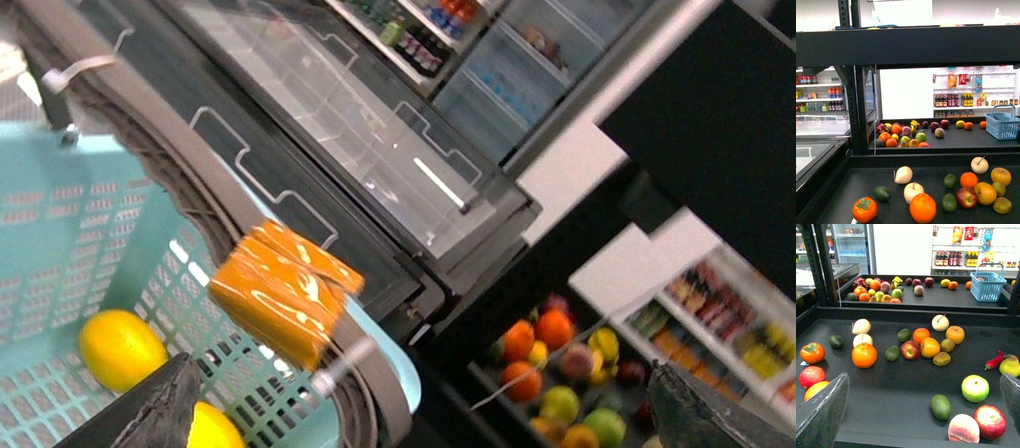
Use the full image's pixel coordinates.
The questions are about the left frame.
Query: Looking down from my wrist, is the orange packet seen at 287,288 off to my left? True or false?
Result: True.
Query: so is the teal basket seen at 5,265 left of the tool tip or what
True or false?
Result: True.
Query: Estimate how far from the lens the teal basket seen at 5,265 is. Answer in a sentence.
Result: The teal basket seen at 5,265 is at a depth of 38.3 cm.
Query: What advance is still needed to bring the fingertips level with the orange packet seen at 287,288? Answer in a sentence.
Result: The along-axis distance from the fingertips to the orange packet seen at 287,288 works out to 9.4 cm.
